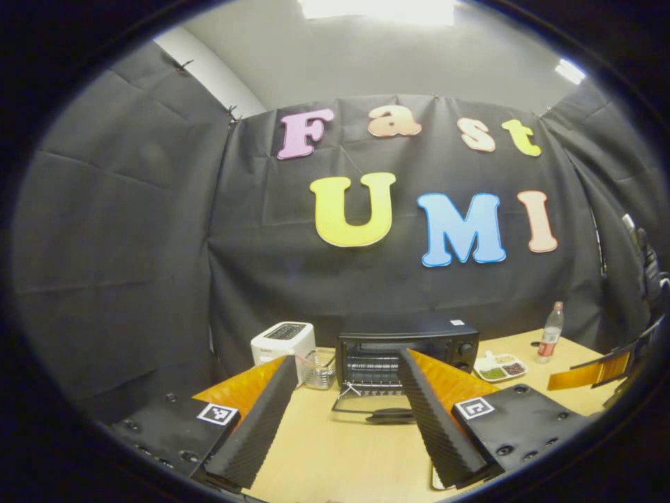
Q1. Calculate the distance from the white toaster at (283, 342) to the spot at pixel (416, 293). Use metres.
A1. 0.528

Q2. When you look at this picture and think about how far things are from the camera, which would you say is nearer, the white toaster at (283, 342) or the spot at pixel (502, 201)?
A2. white toaster at (283, 342)

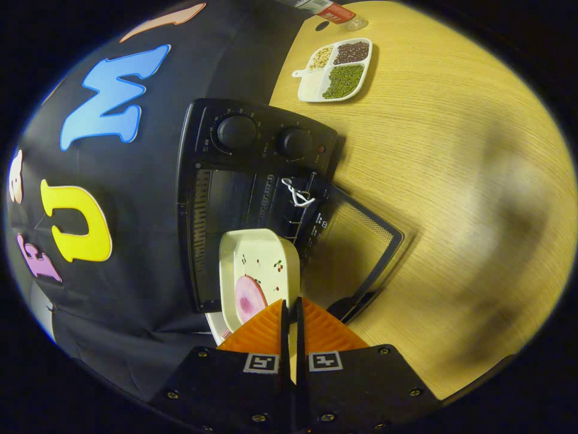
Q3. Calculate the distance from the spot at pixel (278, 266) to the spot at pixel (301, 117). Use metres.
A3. 0.173

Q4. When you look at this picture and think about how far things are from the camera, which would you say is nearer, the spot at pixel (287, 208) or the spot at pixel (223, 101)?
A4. spot at pixel (223, 101)

